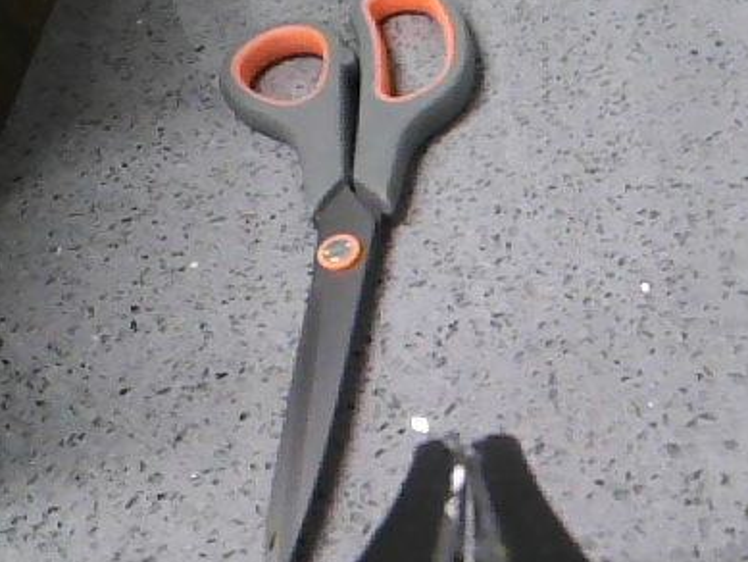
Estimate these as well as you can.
tool tip to the scissors located at [354, 129]: 7 inches.
